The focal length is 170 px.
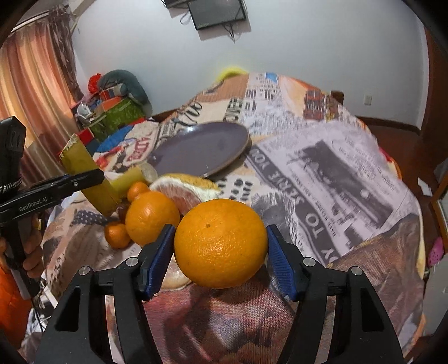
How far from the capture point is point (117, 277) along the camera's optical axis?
6.0 cm

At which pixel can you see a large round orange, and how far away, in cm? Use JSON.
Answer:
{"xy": [220, 243], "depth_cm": 8.9}

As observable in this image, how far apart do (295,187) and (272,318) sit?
0.146 metres

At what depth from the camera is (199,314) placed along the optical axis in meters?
0.116

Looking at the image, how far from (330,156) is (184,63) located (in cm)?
147.5

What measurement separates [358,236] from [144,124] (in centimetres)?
111.9

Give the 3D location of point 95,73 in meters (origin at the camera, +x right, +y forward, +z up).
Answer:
(-1.405, 1.279, 1.287)

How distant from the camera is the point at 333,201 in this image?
17.6cm

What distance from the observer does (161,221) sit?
0.166 meters

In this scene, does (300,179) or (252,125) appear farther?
(252,125)

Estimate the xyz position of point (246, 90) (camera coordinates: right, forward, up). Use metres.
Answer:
(0.087, 0.491, 0.306)

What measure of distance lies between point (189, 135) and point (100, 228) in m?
0.252

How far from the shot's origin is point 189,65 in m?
1.208

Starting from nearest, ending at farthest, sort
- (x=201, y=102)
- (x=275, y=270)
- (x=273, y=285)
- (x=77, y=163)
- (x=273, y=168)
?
1. (x=275, y=270)
2. (x=273, y=285)
3. (x=77, y=163)
4. (x=273, y=168)
5. (x=201, y=102)

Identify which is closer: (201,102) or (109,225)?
(109,225)

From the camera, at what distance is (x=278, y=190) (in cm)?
19.6

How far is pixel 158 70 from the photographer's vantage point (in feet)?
4.153

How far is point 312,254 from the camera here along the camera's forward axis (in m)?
0.139
